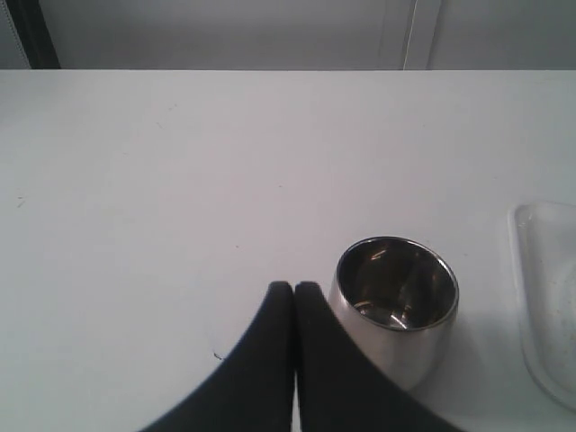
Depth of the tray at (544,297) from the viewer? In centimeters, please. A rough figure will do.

32

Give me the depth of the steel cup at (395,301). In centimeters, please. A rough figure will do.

29

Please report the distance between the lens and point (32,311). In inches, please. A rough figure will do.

12

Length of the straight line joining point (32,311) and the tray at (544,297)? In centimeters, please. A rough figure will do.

36

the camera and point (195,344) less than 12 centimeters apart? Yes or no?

no

